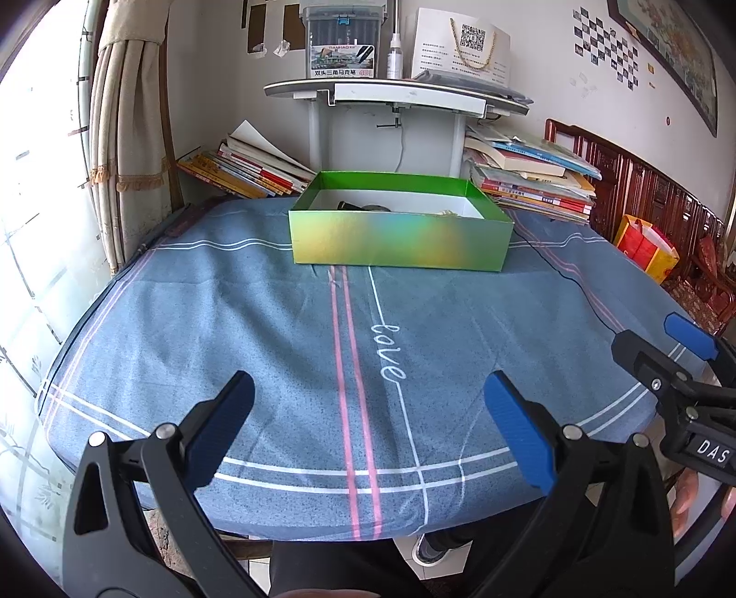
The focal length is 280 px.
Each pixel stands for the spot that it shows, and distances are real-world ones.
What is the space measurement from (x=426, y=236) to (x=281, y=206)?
1.055 ft

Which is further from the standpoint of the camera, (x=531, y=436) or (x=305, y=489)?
(x=305, y=489)

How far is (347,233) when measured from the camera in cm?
32.5

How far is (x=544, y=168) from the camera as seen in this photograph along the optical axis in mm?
461

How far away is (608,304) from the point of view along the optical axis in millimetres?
300

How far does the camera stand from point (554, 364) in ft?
0.743

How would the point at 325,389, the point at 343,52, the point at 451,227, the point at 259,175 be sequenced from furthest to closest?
the point at 259,175
the point at 343,52
the point at 451,227
the point at 325,389

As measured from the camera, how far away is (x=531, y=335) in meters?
0.259

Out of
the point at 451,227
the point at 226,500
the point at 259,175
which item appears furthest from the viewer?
the point at 259,175

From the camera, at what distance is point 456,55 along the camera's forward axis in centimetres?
42.4

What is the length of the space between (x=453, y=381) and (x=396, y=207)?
13.75 inches

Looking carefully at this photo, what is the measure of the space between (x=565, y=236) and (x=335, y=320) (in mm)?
490

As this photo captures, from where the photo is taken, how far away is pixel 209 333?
0.818 feet

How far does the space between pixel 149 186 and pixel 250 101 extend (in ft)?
1.155

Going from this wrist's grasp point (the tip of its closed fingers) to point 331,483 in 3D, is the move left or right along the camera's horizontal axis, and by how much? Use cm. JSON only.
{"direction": "left", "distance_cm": 2.3}

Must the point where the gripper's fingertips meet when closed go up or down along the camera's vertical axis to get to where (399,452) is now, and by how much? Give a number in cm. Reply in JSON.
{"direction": "down", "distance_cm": 7.4}

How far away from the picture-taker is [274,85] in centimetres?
34.4

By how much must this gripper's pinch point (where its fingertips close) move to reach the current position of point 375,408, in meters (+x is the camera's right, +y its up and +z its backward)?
(0.006, -0.052, -0.068)

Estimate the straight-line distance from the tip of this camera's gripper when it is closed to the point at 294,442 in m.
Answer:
0.096

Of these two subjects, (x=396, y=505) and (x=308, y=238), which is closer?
(x=396, y=505)

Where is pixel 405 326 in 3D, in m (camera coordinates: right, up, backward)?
(0.037, -0.033, -0.271)

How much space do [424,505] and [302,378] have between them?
13.4 centimetres

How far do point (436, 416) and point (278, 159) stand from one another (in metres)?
0.549

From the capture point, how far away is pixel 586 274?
35.7 centimetres

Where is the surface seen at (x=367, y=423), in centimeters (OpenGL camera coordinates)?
(0.0, -9.4, -18.7)

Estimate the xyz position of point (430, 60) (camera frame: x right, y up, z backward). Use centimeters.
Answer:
(13.4, 49.0, -43.9)

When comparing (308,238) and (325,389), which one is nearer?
(325,389)
